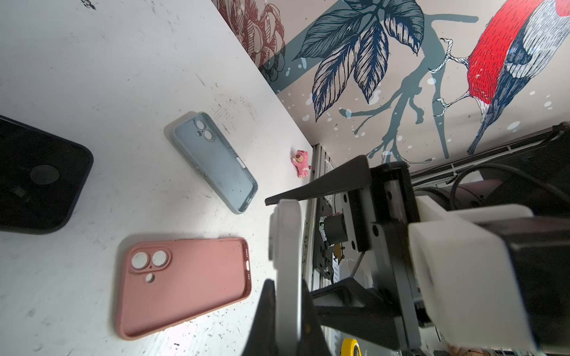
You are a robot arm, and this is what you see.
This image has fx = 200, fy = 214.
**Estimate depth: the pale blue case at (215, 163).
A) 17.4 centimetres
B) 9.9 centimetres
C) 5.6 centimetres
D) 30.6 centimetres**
D) 30.6 centimetres

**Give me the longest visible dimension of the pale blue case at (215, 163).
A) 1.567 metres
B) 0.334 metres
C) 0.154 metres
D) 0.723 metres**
C) 0.154 metres

